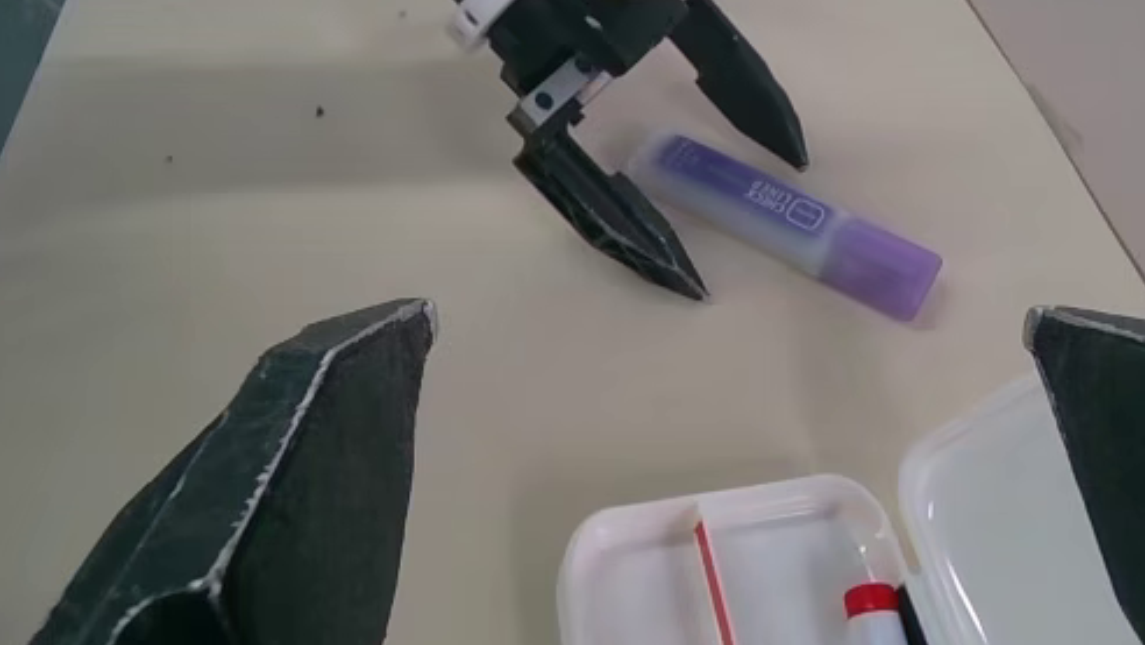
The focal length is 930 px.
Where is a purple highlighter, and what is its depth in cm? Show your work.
Position in the image: (822, 241)
Edge pixels: (641, 149), (926, 292)
Apparent span = √((926 − 641)² + (292 − 149)²) = 319 px
Real span ≈ 10.9 cm
Depth = focal length × real span / apparent span = 930 × 10.9 / 319 = 31.8 cm
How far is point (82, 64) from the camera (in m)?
0.35
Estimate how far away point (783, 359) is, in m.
0.29
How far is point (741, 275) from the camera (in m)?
0.31
